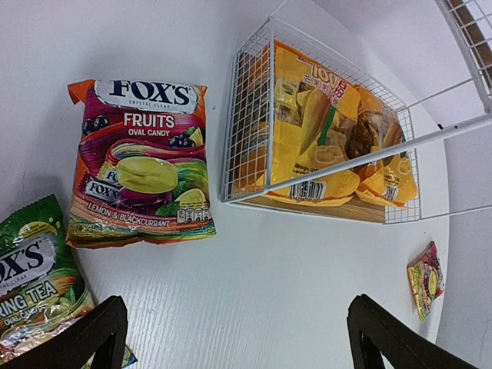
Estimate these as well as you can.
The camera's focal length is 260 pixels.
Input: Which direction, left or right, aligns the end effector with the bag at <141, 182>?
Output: Left.
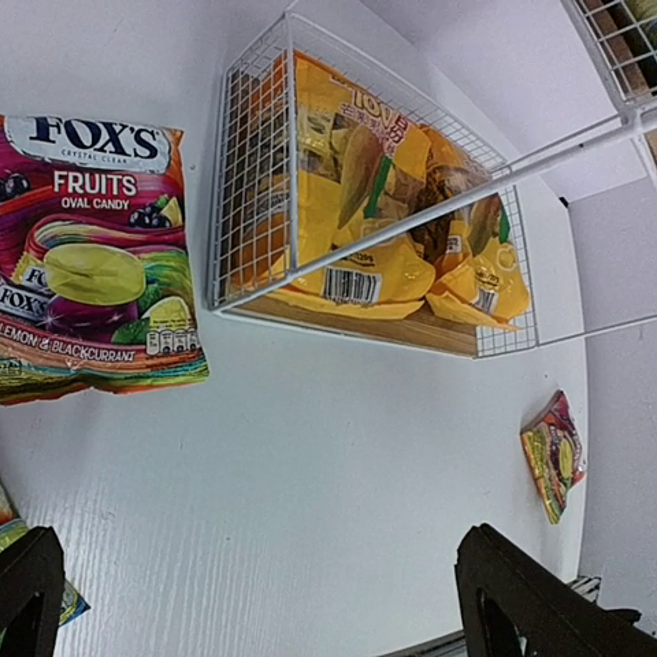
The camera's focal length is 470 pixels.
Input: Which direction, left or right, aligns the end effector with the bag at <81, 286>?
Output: Left.
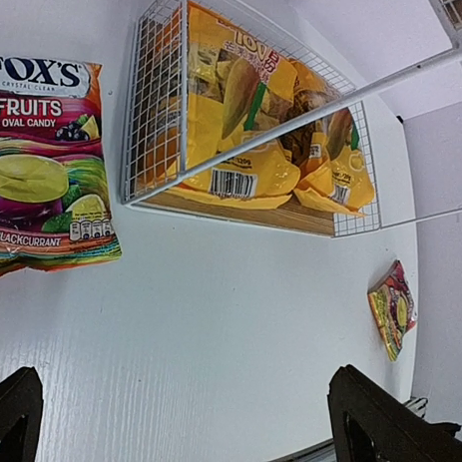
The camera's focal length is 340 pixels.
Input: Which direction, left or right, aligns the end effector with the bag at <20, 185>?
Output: Left.
